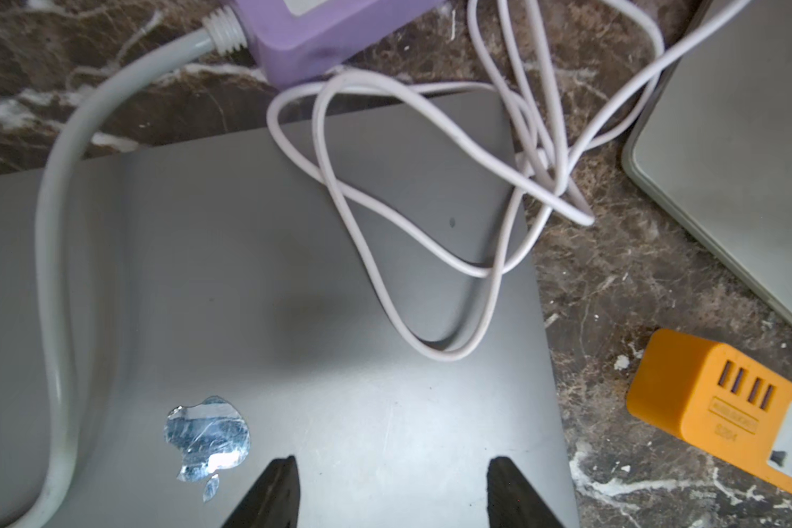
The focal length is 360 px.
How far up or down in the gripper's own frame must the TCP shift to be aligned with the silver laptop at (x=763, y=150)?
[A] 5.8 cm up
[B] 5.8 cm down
A
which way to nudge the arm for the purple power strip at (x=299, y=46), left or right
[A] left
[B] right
A
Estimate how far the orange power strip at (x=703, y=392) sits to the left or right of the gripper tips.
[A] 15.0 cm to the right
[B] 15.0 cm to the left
A
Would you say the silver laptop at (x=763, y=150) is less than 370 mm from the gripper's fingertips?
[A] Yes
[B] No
A
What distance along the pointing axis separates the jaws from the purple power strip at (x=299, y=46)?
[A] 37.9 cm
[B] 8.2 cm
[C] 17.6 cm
B
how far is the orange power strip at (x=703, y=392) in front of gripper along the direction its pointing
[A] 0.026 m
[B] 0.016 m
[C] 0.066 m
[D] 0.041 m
C
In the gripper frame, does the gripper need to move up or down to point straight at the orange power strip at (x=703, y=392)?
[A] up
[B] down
B
